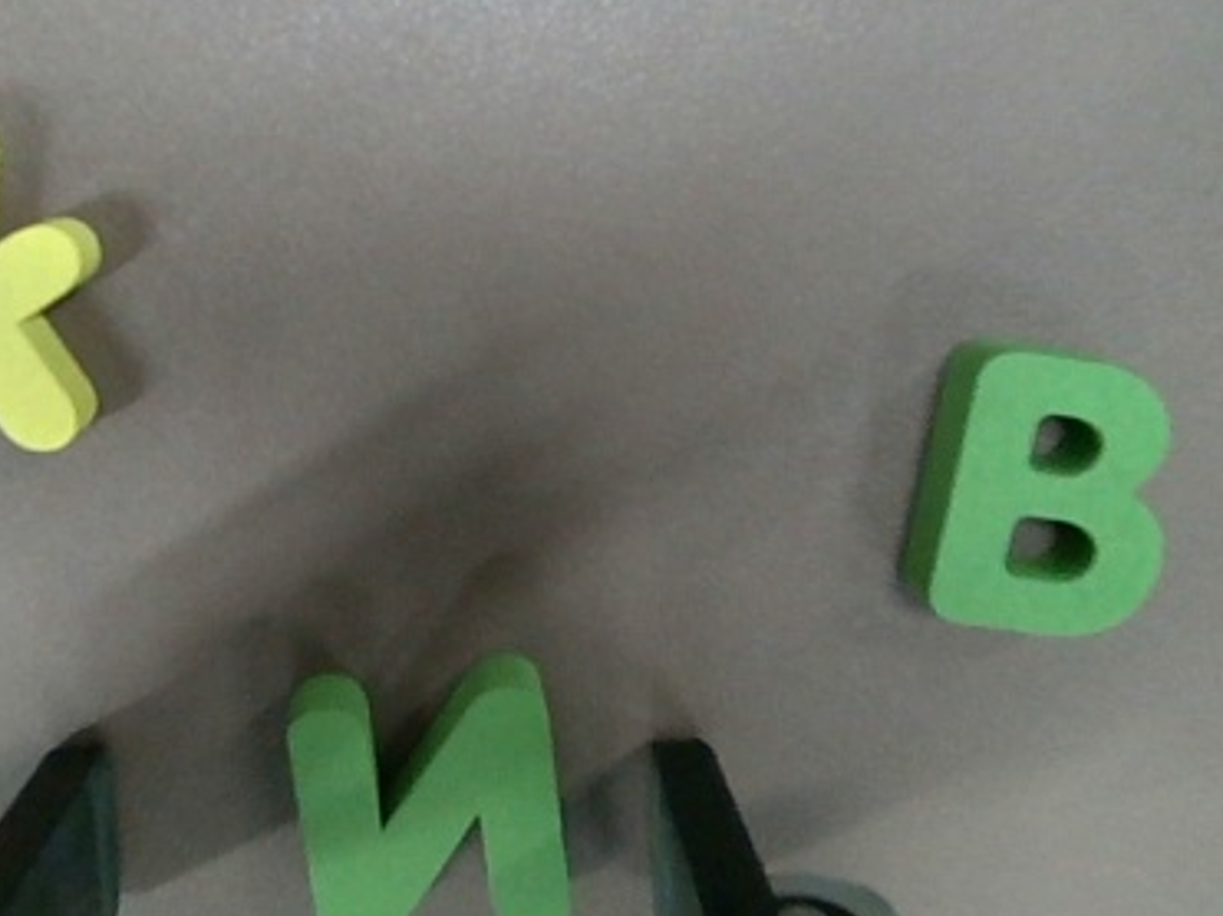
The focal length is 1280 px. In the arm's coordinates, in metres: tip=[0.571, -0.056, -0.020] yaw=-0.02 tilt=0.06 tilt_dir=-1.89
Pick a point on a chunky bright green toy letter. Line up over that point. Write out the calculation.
Chunky bright green toy letter: pixel (486, 766)
Going straight down, the gripper lands at: (384, 792)
Offset right in the image ~ 0.013 m
Offset up in the image ~ 0.014 m
Image right, in the arm's axes = (cos(yaw), sin(yaw)) = (cos(-0.02), sin(-0.02)) = (1.000, -0.020)
Image up, in the arm's axes = (-sin(yaw), cos(yaw)) = (0.020, 1.000)
Move = offset right * image right + offset up * image up = 0.013 * (1.000, -0.020) + 0.014 * (0.020, 1.000) = (0.013, 0.014) m
New position = tip + move = (0.571, -0.056) + (0.013, 0.014) = (0.584, -0.042) m
Distance to move = sqrt(0.013**2 + 0.014**2) = 0.019 m
Already lined up (within 0.02 m)? 0.019 < 0.02, so yes
